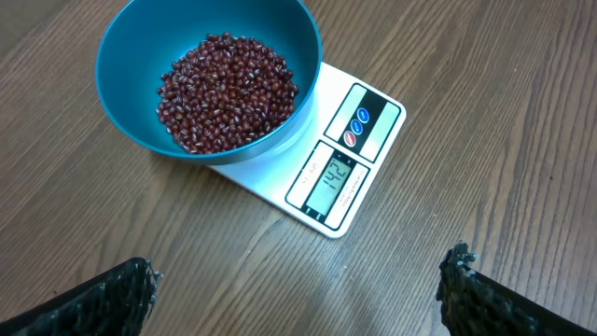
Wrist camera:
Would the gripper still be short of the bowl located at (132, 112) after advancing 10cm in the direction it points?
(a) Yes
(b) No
(a)

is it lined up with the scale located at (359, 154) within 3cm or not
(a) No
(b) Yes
(a)

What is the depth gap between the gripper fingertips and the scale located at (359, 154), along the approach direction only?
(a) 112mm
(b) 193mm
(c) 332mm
(b)

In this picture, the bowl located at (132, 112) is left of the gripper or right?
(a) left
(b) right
(a)

